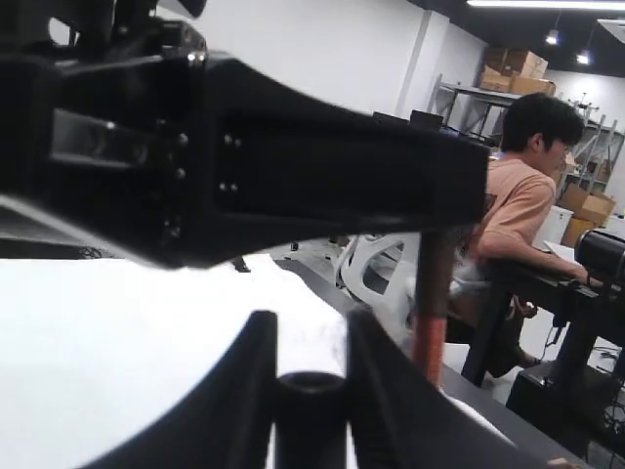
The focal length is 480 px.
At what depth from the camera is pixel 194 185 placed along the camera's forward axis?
0.107 metres

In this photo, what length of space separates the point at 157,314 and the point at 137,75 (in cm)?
53.5

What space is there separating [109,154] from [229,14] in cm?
538.4

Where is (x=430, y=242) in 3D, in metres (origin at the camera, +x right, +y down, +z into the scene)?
(0.030, 0.008, 0.122)

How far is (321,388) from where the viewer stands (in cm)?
10.2

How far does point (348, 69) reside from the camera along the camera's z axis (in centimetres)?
609.4

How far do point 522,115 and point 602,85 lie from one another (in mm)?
5792

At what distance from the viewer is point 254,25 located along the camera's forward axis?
5211 millimetres

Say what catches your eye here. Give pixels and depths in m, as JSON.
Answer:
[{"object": "sleeve", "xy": [310, 405], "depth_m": 0.101}]

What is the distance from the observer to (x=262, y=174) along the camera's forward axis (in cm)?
11.1

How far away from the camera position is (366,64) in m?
6.238

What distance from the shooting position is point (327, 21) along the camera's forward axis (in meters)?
5.713

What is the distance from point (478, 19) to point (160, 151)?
7522 mm

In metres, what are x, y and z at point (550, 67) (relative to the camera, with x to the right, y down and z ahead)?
(3.355, -2.045, 6.836)

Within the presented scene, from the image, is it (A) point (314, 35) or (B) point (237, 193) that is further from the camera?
(A) point (314, 35)

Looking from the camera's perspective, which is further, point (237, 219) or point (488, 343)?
point (488, 343)

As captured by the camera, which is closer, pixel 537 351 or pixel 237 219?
pixel 237 219

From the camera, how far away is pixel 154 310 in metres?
0.601
